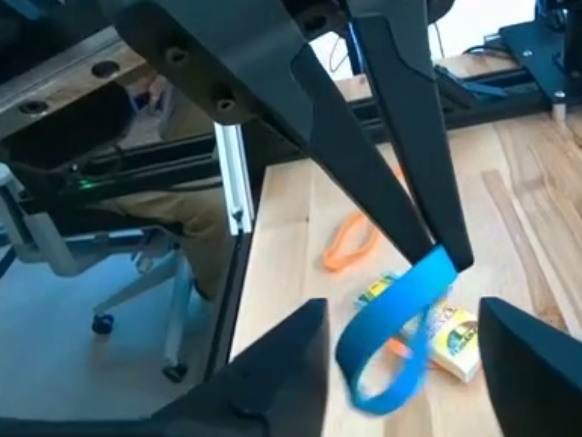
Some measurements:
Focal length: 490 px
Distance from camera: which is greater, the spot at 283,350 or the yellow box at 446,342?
The yellow box at 446,342, I'd say.

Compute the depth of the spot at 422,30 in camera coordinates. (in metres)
I'd estimate 0.094 m.

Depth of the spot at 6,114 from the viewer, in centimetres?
Estimated at 12.8 cm.

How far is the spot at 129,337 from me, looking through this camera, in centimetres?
It's 161.3 cm away.

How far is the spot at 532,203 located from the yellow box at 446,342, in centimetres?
Just about 16.4 cm.

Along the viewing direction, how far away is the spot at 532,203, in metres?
Estimated at 0.378 m.

